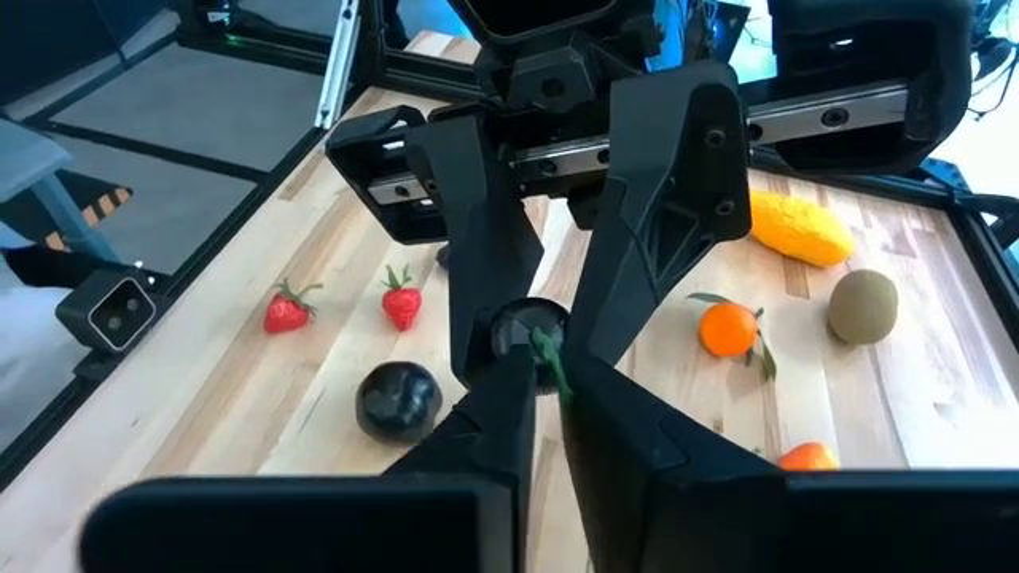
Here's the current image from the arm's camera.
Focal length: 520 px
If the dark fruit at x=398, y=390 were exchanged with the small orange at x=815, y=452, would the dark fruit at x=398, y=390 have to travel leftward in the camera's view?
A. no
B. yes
A
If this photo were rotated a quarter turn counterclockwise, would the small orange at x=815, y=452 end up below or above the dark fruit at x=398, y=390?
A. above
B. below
A
